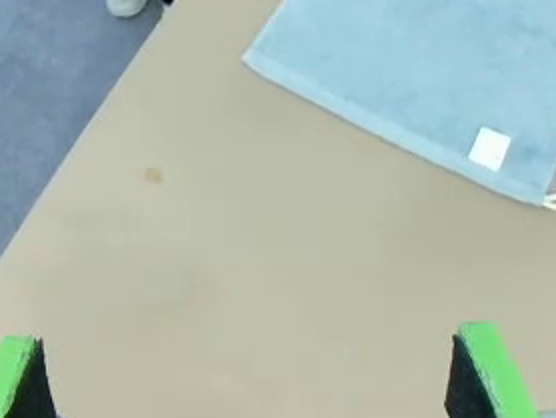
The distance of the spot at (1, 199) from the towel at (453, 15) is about one hundred forty centimetres.
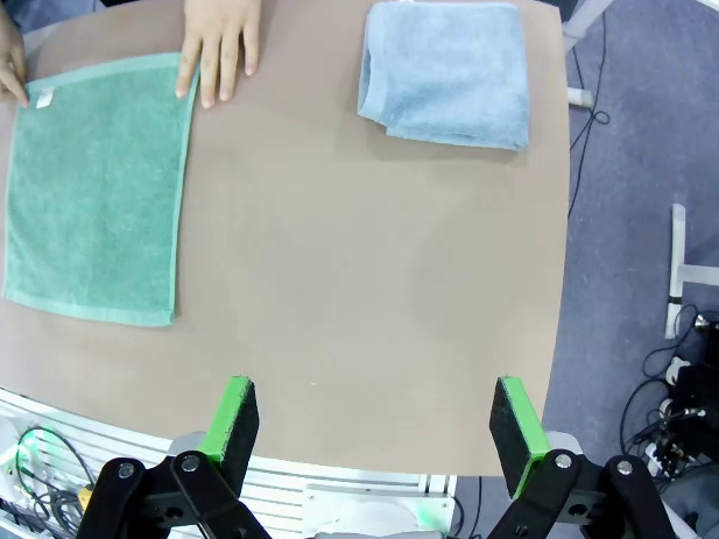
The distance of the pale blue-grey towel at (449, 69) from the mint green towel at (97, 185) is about forty-six centimetres.
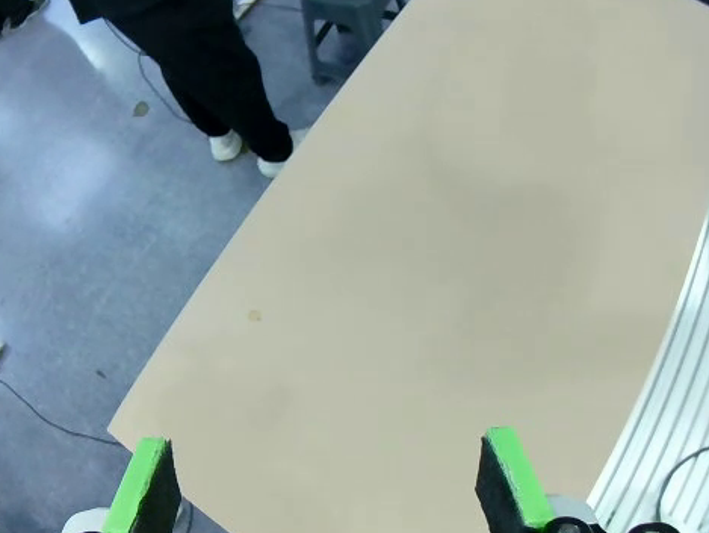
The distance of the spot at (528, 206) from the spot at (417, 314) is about twenty-two centimetres.
